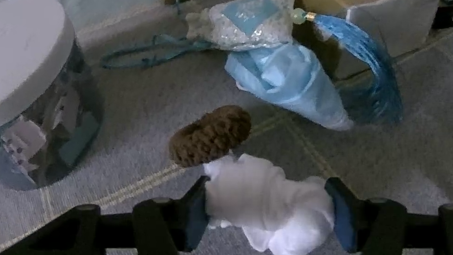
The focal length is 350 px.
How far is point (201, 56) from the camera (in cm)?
23.4
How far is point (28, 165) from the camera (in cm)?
14.8
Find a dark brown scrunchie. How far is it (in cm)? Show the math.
Location: (204, 141)
Edge pixels: (172, 160), (248, 114)
Size in the image = √((248 − 172)² + (160 − 114)²) = 89 px
True size ≈ 4.0 cm
Depth = focal length × true size / size in the image = 350 × 4.0 / 89 = 15.7 cm
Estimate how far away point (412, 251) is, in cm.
15.2
